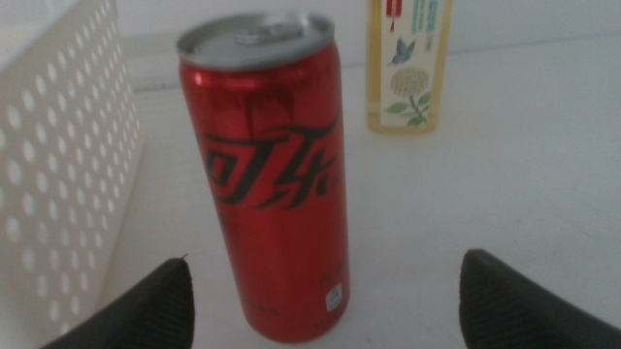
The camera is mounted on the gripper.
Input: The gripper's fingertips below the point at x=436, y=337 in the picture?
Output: No
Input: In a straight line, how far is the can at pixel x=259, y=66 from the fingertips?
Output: 2.6 inches
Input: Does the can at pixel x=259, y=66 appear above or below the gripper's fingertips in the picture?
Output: Above
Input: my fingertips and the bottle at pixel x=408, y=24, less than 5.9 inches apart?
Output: No
